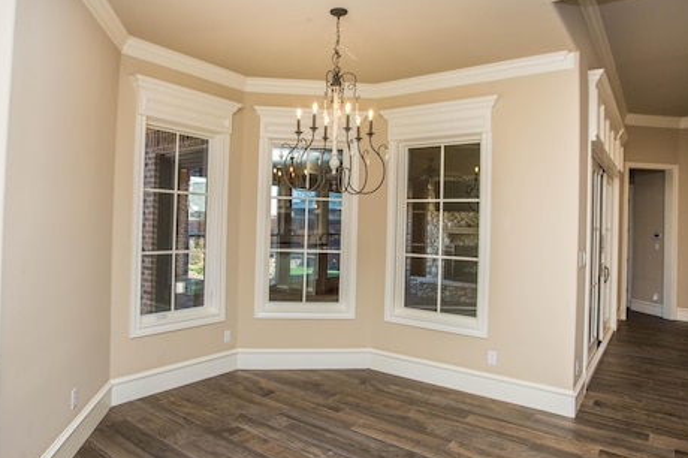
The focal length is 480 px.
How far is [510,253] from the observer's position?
4108 millimetres

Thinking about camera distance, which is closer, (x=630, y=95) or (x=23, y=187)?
(x=23, y=187)

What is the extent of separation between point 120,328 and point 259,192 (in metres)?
1.72

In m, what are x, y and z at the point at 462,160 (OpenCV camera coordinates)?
(1.05, -0.62, 4.39)

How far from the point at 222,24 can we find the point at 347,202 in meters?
2.11

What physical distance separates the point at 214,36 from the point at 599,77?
3.22 metres

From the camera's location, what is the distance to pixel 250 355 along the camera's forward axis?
14.8ft

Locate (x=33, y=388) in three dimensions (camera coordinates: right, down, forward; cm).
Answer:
(-153, 78, 223)

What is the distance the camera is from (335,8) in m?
3.02

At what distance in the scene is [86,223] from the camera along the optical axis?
9.34 feet

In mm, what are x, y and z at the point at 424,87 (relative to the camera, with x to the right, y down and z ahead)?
(721, -1304, 4437)

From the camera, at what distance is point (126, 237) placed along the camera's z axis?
347 centimetres

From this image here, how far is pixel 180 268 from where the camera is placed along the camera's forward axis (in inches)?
157

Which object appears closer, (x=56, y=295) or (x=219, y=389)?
(x=56, y=295)

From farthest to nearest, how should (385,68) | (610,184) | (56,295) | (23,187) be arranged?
1. (610,184)
2. (385,68)
3. (56,295)
4. (23,187)

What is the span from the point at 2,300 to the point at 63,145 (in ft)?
3.11

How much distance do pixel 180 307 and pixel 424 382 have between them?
7.46 feet

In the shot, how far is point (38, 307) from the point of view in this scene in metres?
2.25

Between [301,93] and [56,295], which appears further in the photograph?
[301,93]

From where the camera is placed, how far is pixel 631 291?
872 centimetres

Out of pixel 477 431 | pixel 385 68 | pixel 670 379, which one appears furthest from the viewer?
pixel 670 379

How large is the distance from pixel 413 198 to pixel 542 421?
211cm

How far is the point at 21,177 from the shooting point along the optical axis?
80.4 inches
